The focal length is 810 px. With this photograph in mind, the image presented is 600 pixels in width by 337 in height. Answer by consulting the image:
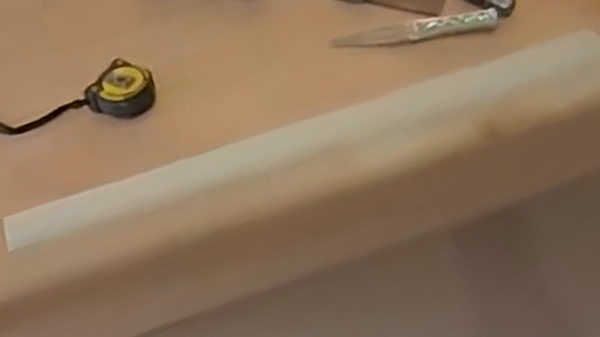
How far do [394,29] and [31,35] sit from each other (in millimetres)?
459

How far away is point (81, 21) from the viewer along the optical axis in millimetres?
1029

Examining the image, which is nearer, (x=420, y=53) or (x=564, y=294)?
(x=564, y=294)

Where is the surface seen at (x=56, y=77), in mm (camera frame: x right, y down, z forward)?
(-295, -111, 980)

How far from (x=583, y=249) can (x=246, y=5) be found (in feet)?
1.73

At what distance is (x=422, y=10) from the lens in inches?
40.12

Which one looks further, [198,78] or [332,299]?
[198,78]

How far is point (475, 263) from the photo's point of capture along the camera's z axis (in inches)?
31.01

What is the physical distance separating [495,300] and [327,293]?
0.16 metres

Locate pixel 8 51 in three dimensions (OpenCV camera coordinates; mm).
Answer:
(-364, -146, 1008)

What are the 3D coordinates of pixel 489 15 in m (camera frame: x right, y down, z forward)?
(0.231, -0.187, 0.980)

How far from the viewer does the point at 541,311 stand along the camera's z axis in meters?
0.75

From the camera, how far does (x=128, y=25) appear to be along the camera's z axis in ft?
3.33

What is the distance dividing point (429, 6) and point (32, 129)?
50.7 cm

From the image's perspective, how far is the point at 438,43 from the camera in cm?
99.7

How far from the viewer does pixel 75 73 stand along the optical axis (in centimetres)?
98.2

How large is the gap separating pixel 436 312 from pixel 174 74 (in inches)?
17.18

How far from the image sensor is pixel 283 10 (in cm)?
105.0

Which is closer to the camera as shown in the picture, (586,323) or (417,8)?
(586,323)

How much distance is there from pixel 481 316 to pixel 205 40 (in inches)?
19.26

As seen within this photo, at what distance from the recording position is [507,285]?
0.77 meters
